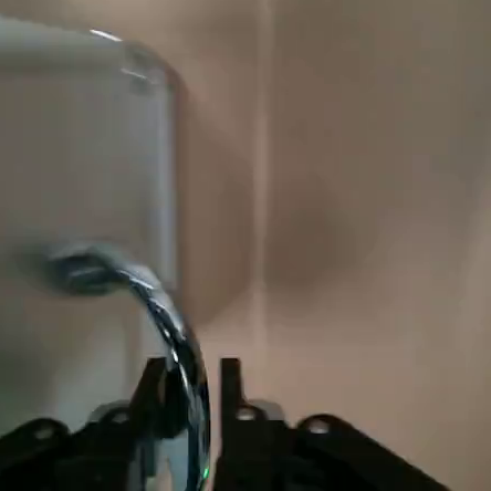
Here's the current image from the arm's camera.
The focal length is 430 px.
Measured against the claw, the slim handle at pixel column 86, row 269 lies left.
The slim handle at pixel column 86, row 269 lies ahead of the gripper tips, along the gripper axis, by 9.3 cm.
